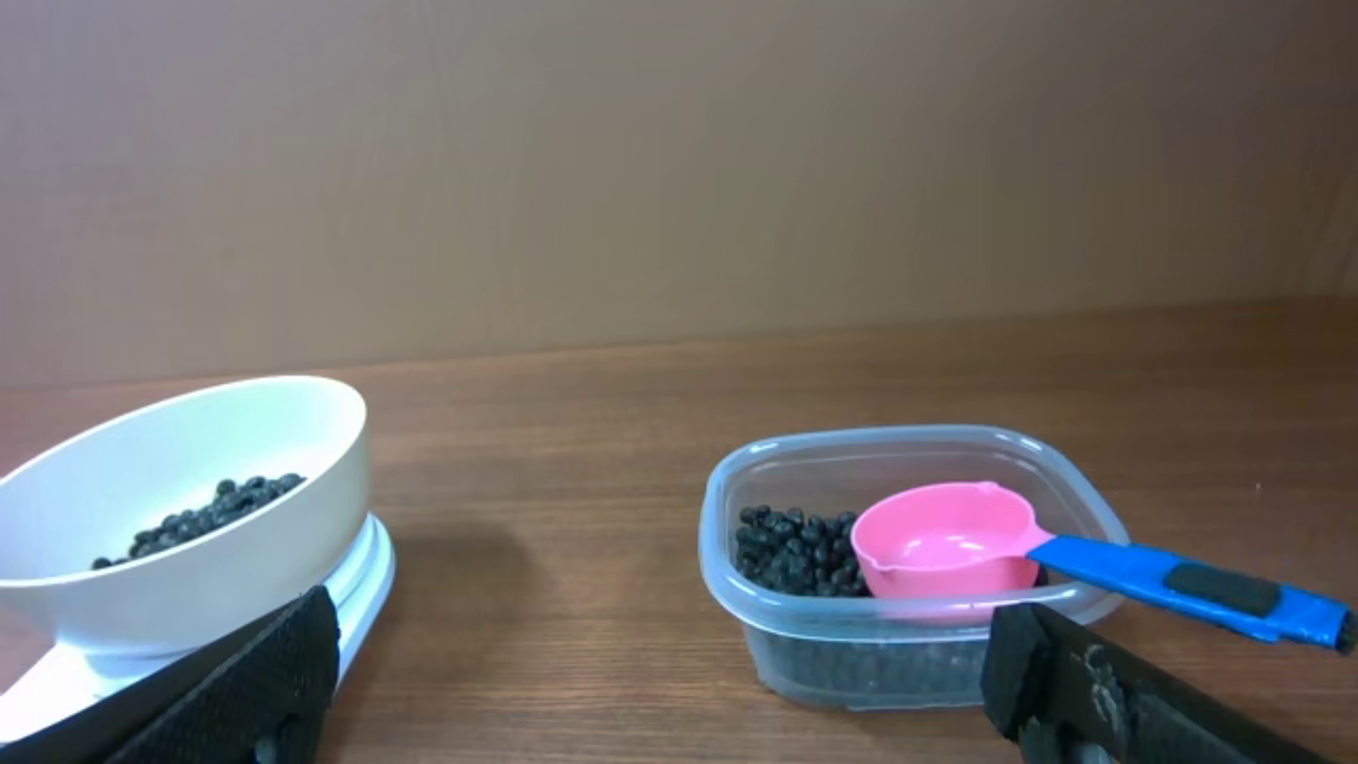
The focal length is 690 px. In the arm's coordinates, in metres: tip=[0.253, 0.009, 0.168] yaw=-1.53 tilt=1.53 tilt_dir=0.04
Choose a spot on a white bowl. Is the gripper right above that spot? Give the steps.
White bowl: at (181, 510)
Going straight down, the gripper lands: below the image
Offset right in the image: about -0.287 m
Offset up in the image: about 0.233 m
Image right, in the arm's axes = (cos(yaw), sin(yaw)) = (cos(-1.53), sin(-1.53)) = (0.041, -0.999)
Image up, in the arm's axes = (-sin(yaw), cos(yaw)) = (0.999, 0.041)
Move = offset right * image right + offset up * image up = -0.287 * (0.041, -0.999) + 0.233 * (0.999, 0.041) = (0.221, 0.296) m
New position = tip + move = (0.253, 0.009) + (0.221, 0.296) = (0.474, 0.305) m
Distance to move = sqrt(0.221^2 + 0.296^2) = 0.369 m
Lined up (within 0.02 m)? 0.369 >= 0.02, so no
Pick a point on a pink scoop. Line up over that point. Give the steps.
Pink scoop: at (949, 540)
Going straight down, the gripper lands: below the image
Offset right in the image: about 0.106 m
Offset up in the image: about 0.163 m
Image right, in the arm's axes = (cos(yaw), sin(yaw)) = (cos(-1.53), sin(-1.53)) = (0.041, -0.999)
Image up, in the arm's axes = (-sin(yaw), cos(yaw)) = (0.999, 0.041)
Move = offset right * image right + offset up * image up = 0.106 * (0.041, -0.999) + 0.163 * (0.999, 0.041) = (0.167, -0.099) m
New position = tip + move = (0.253, 0.009) + (0.167, -0.099) = (0.420, -0.090) m
Distance to move = sqrt(0.167^2 + (-0.099)^2) = 0.194 m
Already lined up (within 0.02 m)? 0.194 >= 0.02, so no
